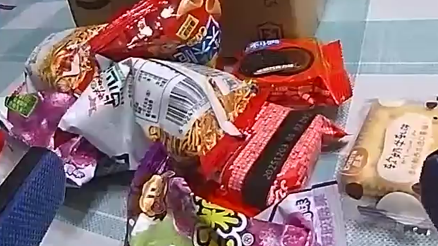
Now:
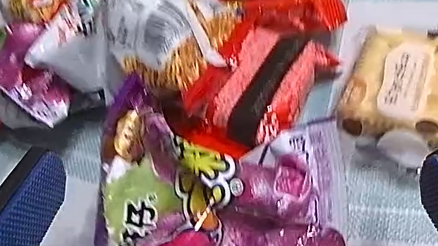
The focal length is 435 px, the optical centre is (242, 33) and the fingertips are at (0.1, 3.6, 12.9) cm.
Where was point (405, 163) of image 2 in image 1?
[403, 222]
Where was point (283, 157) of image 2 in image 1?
[290, 216]
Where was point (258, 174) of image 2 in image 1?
[267, 229]
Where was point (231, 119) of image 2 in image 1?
[245, 183]
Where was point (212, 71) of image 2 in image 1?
[228, 140]
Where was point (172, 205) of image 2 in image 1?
out of view
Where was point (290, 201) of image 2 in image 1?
out of view
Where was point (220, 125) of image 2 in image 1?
[234, 188]
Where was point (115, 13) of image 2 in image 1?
[141, 87]
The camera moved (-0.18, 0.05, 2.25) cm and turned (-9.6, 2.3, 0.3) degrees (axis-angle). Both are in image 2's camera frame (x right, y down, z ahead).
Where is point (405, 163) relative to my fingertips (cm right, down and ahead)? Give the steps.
In image 1: (403, 222)
Lens distortion: too large to triangulate
Estimated depth ≈ 16.8 cm
Right of the camera ≈ 6.9 cm
Down from the camera ≈ 5.5 cm
Offset = (right, down, depth) - fingertips = (6.9, 5.5, 16.8) - (0.1, 3.6, 12.9) = (6.8, 1.9, 3.9) cm
Between the fingers? no
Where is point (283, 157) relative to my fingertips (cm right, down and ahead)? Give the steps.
In image 1: (290, 216)
Lens distortion: too large to triangulate
Estimated depth ≈ 15.2 cm
Right of the camera ≈ 1.5 cm
Down from the camera ≈ 4.5 cm
Offset = (right, down, depth) - fingertips = (1.5, 4.5, 15.2) - (0.1, 3.6, 12.9) = (1.4, 0.9, 2.3) cm
Between the fingers? no
